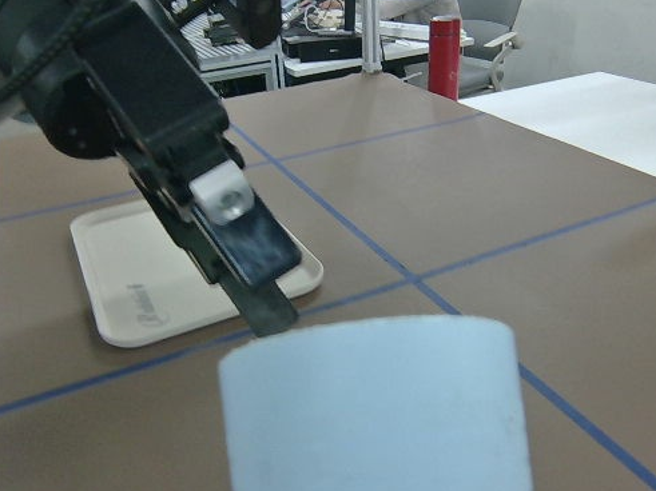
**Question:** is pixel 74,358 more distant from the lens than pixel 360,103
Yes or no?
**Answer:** No.

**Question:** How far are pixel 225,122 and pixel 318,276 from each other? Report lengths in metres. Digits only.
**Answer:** 0.396

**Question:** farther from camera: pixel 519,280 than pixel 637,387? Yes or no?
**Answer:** Yes.

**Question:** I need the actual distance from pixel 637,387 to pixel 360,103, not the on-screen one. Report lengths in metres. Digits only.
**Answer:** 0.834

